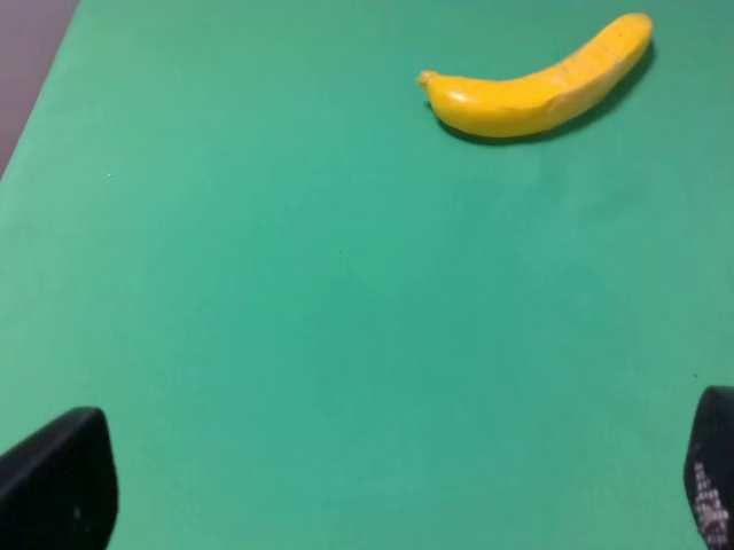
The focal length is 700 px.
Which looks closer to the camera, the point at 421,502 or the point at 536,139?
the point at 421,502

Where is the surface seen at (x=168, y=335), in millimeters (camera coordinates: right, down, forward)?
(-111, 36, 393)

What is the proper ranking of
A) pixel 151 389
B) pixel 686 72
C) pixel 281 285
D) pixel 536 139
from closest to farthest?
1. pixel 151 389
2. pixel 281 285
3. pixel 536 139
4. pixel 686 72

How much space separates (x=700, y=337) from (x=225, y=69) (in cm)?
36.0

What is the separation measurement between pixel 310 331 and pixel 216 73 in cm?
22.2

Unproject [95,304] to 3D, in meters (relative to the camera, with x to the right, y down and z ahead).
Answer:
(-0.155, 0.019, 0.404)

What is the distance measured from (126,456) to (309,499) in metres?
0.096

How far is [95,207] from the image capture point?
44.0cm

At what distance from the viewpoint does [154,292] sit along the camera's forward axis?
1.338ft

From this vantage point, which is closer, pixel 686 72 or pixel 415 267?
pixel 415 267

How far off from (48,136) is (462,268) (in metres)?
0.290

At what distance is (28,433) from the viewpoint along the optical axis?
1.192ft

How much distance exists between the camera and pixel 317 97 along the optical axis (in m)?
0.492

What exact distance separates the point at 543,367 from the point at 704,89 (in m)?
0.257

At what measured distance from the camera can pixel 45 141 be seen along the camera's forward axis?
470mm

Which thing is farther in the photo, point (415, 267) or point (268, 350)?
point (415, 267)

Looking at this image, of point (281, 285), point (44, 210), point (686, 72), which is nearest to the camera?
point (281, 285)

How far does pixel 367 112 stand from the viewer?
48.5cm

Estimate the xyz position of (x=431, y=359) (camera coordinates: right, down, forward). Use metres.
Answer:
(0.036, 0.048, 0.386)

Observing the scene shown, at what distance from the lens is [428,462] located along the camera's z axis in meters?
0.356

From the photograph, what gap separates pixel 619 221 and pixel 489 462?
178mm

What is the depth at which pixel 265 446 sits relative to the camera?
1.181 ft

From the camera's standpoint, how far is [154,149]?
0.467 m
